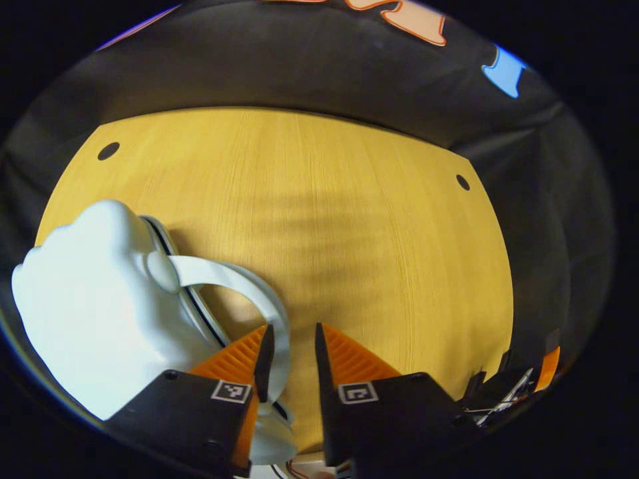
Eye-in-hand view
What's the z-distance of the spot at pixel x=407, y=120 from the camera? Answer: Measured from the camera, the spot at pixel x=407, y=120 is 40 cm away.
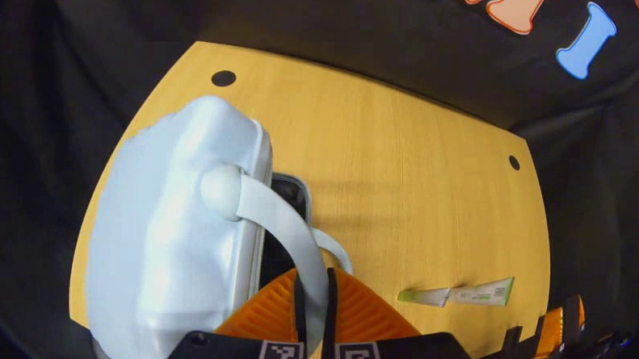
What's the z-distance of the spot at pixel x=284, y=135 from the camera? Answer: Measured from the camera, the spot at pixel x=284, y=135 is 35 cm away.
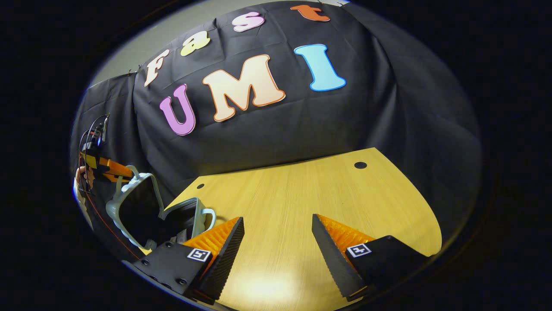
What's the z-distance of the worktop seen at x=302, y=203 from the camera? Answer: Measured from the camera, the worktop seen at x=302, y=203 is 42 cm away.
